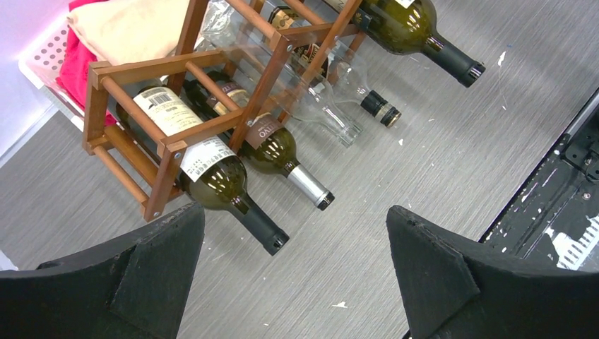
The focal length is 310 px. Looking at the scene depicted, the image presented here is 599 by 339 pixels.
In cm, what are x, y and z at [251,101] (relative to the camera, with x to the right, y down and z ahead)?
(-5.4, -7.9, 34.5)

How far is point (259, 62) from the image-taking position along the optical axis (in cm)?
38.1

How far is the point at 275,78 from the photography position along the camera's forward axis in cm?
33.5

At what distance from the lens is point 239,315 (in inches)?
18.96

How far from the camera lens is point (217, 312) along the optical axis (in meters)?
0.484

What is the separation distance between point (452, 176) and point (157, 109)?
0.448 metres

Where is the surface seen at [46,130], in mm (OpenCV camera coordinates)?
(-461, -75, 550)

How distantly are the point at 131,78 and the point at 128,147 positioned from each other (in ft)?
0.280

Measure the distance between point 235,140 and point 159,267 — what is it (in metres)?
0.290

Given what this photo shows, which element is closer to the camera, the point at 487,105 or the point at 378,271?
the point at 378,271

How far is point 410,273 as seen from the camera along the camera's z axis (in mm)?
117

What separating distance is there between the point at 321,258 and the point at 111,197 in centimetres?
37.4

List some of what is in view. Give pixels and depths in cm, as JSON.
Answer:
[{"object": "silver-capped bottle", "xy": [286, 159], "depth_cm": 42.2}]

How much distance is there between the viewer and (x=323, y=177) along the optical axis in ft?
1.677

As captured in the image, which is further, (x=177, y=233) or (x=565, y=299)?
(x=177, y=233)

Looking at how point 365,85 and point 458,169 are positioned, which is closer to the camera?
point 365,85

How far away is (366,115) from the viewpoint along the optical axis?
20.67 inches

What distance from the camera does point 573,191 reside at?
48.2cm
